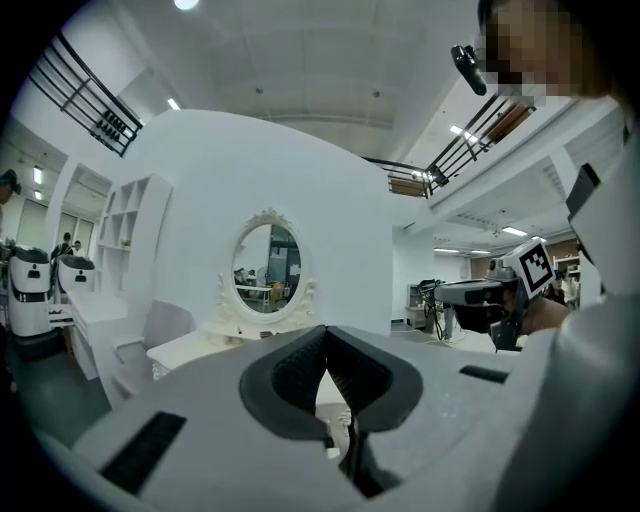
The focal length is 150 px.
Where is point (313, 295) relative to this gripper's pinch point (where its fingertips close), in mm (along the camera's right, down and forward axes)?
(-62, 204, 780)

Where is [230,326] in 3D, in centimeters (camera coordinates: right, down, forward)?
(-56.4, 45.2, 78.6)

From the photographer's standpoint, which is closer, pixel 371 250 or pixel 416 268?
pixel 371 250

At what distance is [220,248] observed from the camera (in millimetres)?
912

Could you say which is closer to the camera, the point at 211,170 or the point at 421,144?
the point at 211,170

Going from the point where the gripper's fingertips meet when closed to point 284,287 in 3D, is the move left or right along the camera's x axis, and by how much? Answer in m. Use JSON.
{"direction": "left", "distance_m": 0.243}

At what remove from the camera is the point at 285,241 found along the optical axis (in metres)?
0.94

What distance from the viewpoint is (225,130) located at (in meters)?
1.10

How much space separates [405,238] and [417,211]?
122.1 centimetres

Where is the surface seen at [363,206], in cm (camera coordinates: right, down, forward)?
(28.6, -32.6, 100.6)

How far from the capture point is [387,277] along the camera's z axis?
3.086 feet

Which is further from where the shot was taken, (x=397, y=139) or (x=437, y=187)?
(x=397, y=139)

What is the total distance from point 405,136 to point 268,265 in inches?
212.66

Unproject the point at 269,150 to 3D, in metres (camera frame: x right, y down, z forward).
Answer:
(-0.434, -0.841, 1.055)

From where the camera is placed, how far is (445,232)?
372.6 centimetres

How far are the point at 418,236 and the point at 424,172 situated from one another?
5.846 feet

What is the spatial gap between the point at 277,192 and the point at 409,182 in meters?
3.20

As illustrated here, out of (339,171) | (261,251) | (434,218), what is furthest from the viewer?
(434,218)

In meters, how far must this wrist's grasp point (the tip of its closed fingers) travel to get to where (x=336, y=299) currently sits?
0.83

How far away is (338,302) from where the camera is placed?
0.90 meters

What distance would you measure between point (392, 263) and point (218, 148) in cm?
176.7

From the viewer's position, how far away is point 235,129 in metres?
1.10

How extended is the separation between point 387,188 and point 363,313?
3.015 feet

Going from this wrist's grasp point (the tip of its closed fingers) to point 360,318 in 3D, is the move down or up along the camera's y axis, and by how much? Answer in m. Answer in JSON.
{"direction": "down", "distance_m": 0.361}

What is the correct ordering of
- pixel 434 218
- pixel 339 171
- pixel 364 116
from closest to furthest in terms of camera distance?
1. pixel 339 171
2. pixel 434 218
3. pixel 364 116

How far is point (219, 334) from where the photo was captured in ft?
2.27

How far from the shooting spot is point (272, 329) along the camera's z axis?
31.95 inches
